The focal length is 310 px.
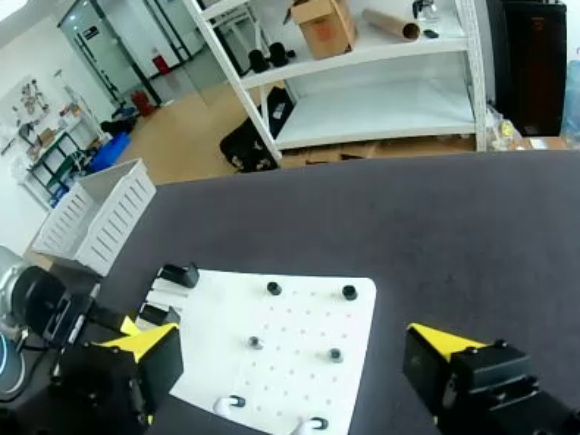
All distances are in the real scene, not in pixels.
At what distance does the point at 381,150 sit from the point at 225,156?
1.03 metres

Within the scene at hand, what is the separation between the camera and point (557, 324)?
17.7 centimetres

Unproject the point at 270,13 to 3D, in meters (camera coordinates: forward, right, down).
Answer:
(1.526, -0.121, -1.184)

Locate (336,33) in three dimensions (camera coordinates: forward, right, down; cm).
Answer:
(109.9, 18.5, -75.5)

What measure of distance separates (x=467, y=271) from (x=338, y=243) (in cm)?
14.0

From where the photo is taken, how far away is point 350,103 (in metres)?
1.70

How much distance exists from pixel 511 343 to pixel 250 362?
0.23 m

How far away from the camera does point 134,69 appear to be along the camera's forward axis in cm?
382.0

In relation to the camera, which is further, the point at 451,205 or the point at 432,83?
the point at 432,83

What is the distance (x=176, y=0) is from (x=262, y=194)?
341.4 cm

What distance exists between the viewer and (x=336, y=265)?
316 millimetres

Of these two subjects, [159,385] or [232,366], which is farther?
[232,366]

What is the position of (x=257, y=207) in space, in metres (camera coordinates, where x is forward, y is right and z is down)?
(0.427, -0.045, -0.013)

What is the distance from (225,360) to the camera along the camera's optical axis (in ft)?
0.93

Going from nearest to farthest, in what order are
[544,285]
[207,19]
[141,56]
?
[544,285]
[207,19]
[141,56]

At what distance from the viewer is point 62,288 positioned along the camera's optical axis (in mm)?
283

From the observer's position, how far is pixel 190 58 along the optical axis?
294.9cm

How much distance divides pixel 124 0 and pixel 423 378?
197.81 inches

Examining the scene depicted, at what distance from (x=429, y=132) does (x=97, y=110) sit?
16.060 ft

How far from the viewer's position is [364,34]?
125.5cm

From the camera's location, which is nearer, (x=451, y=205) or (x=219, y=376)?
(x=219, y=376)

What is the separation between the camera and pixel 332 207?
0.37 meters

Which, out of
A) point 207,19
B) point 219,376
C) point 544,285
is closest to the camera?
point 544,285
